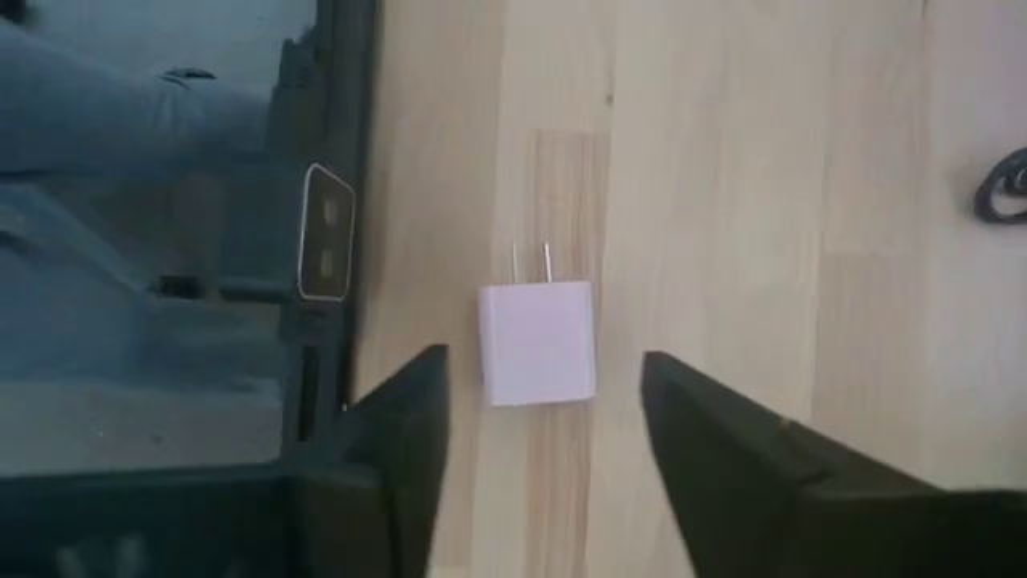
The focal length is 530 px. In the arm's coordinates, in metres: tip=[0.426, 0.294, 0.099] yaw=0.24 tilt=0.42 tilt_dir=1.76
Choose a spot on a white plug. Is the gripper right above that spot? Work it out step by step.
White plug: pixel (538, 341)
Where the gripper would land: (541, 356)
Gap right in the picture ≈ -0.002 m
Gap up in the picture ≈ 0.006 m
Picture right, in the arm's axes = (cos(yaw), sin(yaw)) = (cos(0.24), sin(0.24)) = (0.971, 0.238)
Picture up, in the arm's axes = (-sin(yaw), cos(yaw)) = (-0.238, 0.971)
Move = gap right × picture right + gap up × picture up = -0.002 × (0.971, 0.238) + 0.006 × (-0.238, 0.971) = (-0.003, 0.005) m
New position = tip + move = (0.426, 0.294) + (-0.003, 0.005) = (0.423, 0.299) m
Distance to move = √((-0.003)² + 0.005²) = 0.006 m
Lined up (within 0.02 m)? 0.006 < 0.02, so yes
